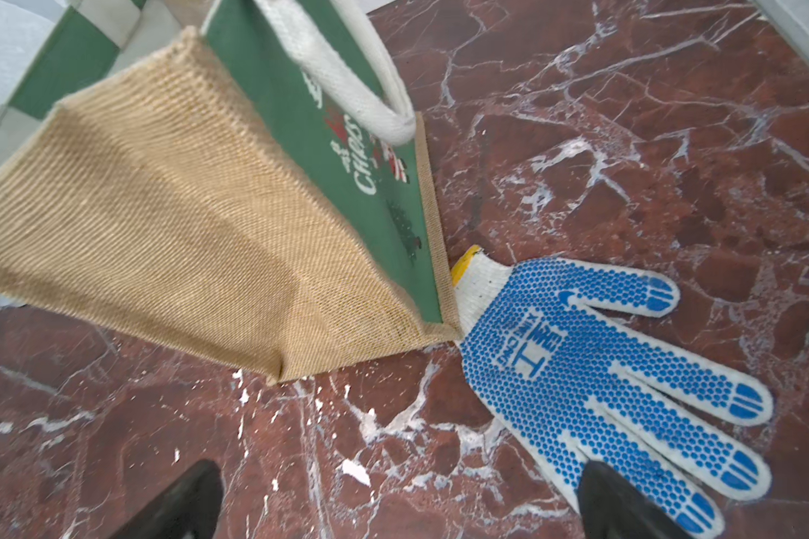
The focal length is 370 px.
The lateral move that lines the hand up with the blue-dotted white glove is 12.0 centimetres right.
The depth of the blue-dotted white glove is 25.5 centimetres.
